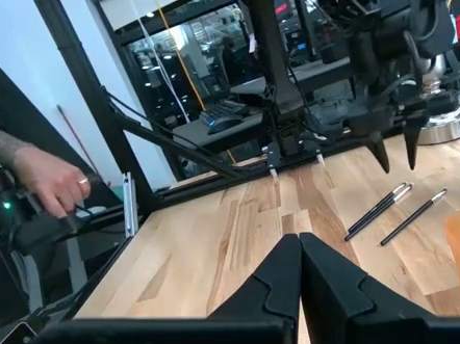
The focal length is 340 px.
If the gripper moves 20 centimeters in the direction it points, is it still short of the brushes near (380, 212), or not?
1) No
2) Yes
2) Yes
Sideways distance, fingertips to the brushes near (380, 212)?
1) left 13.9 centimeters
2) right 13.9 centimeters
2) right 13.9 centimeters
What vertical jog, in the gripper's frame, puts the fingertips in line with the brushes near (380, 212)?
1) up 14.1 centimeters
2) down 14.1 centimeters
2) down 14.1 centimeters
